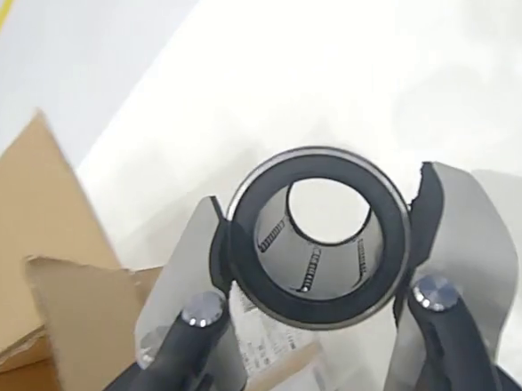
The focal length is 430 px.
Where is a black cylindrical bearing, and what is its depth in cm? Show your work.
Location: (301, 280)
Opposite edges: (318, 147), (318, 329)
Apparent span = 329 - 147 = 182 px
Real span ~ 4.8 cm
Depth = focal length * real span / apparent span = 430 * 4.8 / 182 = 11.3 cm
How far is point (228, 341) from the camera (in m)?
0.086
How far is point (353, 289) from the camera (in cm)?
11.4
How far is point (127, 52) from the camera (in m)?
1.576
